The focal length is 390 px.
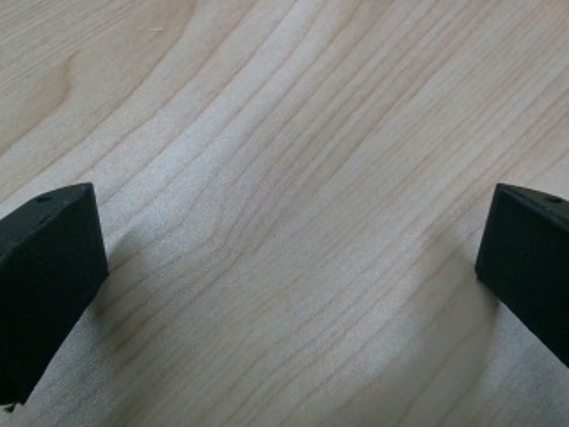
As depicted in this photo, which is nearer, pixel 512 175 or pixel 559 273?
pixel 559 273

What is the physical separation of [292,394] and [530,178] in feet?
0.28

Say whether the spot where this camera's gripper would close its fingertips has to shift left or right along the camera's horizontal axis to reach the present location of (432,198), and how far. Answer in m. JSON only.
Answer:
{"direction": "right", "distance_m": 0.040}

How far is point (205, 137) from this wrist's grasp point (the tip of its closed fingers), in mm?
28

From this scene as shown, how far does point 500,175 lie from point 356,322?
58mm

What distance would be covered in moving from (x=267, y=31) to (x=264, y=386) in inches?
4.12

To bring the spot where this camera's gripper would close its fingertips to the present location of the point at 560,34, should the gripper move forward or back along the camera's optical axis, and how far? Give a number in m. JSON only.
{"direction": "forward", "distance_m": 0.023}

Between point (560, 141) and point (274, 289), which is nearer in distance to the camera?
point (274, 289)

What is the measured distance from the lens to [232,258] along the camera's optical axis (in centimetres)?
9.6

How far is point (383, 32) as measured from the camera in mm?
126

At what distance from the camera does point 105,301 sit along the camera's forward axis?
0.09 meters

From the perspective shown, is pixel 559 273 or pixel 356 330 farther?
pixel 356 330

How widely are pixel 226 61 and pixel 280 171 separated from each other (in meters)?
0.04

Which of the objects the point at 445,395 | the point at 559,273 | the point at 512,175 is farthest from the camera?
the point at 512,175

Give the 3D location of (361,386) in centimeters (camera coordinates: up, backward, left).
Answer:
(-3.9, -8.8, -1.7)

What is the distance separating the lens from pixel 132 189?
0.10 meters

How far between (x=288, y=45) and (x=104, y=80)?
5.8cm

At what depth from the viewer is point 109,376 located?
0.280 feet

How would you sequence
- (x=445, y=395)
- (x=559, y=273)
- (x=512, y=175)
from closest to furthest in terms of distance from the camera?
(x=559, y=273) → (x=445, y=395) → (x=512, y=175)

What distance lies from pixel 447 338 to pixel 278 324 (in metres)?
0.04

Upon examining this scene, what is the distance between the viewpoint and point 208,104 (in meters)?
0.11

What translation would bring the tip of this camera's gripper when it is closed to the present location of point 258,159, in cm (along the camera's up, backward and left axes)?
(1.0, 0.1, 0.7)

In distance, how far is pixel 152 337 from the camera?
0.09 meters

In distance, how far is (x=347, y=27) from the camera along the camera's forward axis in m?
0.13

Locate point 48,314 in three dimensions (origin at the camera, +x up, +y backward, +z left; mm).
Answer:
(-16, -61, 39)

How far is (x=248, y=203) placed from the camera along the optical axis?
0.10 m

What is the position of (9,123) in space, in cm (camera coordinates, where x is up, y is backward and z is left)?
(2.6, -10.6, 7.9)
